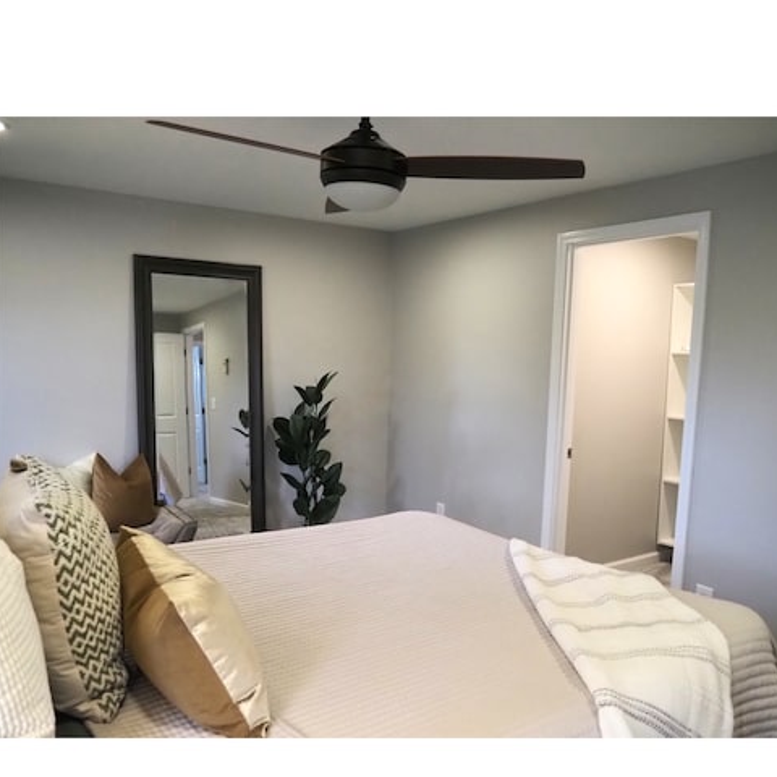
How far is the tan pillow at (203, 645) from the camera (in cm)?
116.6
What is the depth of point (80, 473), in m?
3.080
